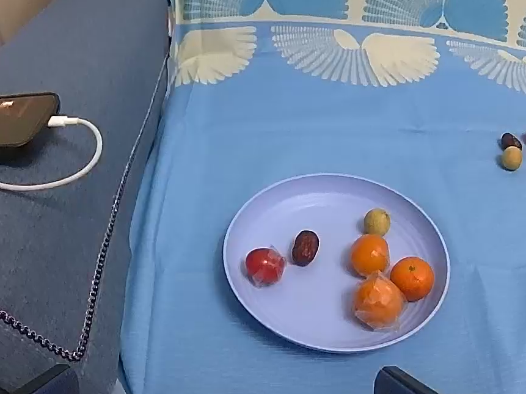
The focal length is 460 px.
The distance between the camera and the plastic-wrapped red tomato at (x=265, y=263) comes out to 38.2 centimetres.
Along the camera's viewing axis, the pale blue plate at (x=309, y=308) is 37.8 centimetres out.
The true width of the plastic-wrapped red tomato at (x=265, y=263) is 3.3 centimetres.
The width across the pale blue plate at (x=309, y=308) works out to 20.1 centimetres.
